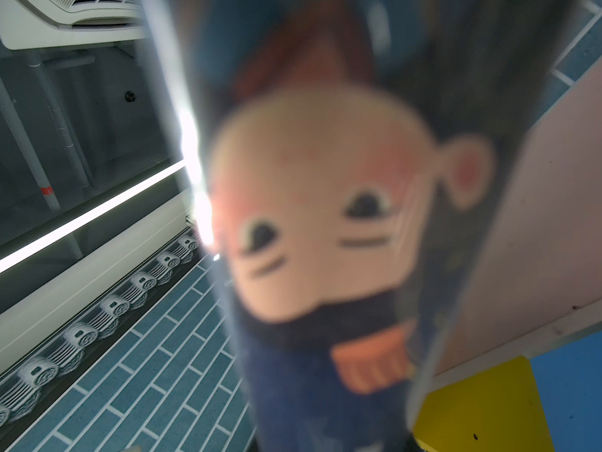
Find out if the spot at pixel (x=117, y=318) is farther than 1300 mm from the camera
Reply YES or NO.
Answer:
NO
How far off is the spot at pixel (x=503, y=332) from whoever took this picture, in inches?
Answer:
approx. 5.9 in
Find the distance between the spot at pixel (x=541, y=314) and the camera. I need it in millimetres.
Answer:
approx. 134 mm
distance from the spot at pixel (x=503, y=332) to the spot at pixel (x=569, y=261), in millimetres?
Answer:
approx. 55 mm
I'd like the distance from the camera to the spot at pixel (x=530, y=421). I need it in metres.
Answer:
approx. 0.308 m
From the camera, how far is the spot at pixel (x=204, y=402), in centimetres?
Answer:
approx. 7.9 cm
